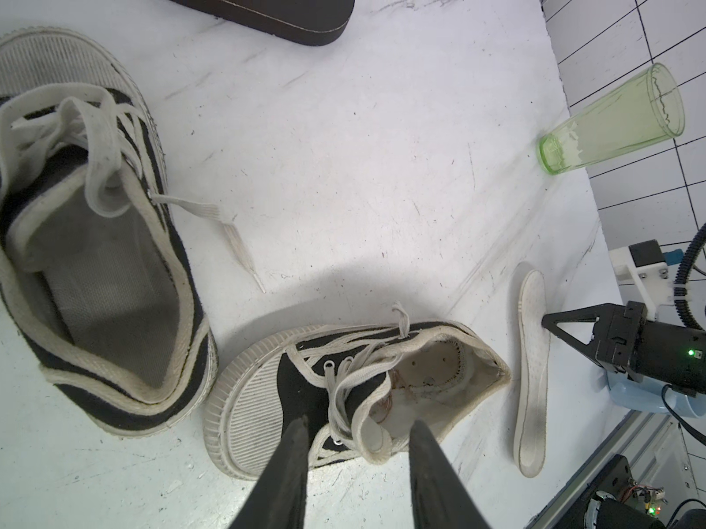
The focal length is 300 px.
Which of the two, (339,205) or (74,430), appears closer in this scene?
(74,430)

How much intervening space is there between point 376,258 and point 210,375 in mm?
175

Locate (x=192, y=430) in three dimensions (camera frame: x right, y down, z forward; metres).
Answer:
(-0.117, 0.114, 0.215)

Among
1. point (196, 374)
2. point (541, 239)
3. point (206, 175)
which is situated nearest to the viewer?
point (196, 374)

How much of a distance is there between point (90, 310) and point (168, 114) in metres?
0.15

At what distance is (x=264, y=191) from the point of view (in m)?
0.26

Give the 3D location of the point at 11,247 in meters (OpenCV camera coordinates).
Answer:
(-0.146, -0.007, 0.125)

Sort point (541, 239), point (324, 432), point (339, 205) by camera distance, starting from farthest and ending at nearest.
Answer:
1. point (541, 239)
2. point (339, 205)
3. point (324, 432)

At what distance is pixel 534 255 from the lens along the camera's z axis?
1.358ft

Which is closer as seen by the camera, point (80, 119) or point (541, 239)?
point (80, 119)

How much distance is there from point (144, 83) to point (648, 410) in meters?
0.65

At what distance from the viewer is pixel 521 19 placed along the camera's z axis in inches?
18.52

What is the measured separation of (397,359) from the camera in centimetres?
20.2

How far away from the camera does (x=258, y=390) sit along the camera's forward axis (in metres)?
0.20

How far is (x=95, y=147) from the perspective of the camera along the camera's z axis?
12.7cm

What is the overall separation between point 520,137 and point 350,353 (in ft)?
1.31

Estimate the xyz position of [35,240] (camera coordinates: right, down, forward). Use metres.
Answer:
(-0.142, -0.010, 0.131)

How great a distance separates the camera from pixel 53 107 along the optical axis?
5.27 inches

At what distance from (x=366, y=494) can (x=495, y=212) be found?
33.3 cm

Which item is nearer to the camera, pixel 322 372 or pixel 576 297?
pixel 322 372

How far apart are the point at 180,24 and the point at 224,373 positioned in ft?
0.86

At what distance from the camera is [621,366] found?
307 mm

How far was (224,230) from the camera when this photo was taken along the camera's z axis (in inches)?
9.41
